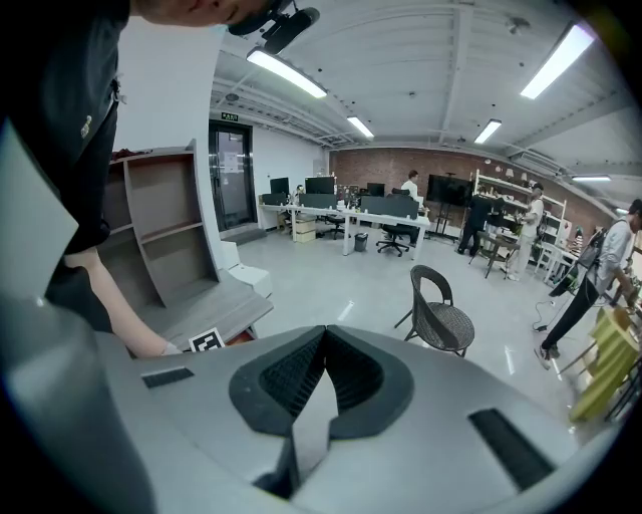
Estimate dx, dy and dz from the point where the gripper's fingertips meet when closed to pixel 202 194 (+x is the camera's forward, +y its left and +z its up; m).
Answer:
(0.460, 0.561, 0.327)

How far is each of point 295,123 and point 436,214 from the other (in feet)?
14.987

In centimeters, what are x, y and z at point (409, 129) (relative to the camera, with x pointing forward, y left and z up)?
(295.2, -218.8, 320.1)

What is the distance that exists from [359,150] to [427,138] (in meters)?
2.173

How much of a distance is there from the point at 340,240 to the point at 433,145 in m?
3.753

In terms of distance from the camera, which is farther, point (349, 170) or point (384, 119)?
point (349, 170)

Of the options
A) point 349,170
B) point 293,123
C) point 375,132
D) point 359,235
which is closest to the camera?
point 359,235

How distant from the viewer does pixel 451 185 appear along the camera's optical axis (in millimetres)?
3143

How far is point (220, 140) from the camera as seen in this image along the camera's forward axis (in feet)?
7.978

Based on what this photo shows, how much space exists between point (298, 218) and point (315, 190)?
30.98 inches

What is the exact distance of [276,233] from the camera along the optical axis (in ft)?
12.877

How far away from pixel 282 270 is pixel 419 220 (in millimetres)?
2122

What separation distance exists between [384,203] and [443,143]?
3.372 metres

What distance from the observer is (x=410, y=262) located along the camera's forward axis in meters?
2.406

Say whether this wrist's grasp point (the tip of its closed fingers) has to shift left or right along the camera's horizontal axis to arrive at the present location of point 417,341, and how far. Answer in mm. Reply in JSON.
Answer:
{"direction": "right", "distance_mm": 801}

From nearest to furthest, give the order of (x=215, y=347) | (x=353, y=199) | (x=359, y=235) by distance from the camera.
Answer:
1. (x=215, y=347)
2. (x=353, y=199)
3. (x=359, y=235)

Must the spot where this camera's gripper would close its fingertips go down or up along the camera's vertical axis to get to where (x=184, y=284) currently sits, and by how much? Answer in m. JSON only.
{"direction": "down", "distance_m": 0.095}

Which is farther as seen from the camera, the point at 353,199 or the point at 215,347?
the point at 353,199

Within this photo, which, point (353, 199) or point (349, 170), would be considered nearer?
point (353, 199)

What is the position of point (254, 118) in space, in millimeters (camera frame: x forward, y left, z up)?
(2401, 1477, 2824)

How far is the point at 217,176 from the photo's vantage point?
2673 mm

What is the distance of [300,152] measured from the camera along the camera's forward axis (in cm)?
418.4

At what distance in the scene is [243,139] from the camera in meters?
2.808

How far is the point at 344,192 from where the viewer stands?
2.461 m

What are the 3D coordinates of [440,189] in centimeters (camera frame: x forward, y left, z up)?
(334.6, -314.3, 173.6)

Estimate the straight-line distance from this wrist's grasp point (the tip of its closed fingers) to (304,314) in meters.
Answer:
1.428

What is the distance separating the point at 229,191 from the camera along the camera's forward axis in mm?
2995
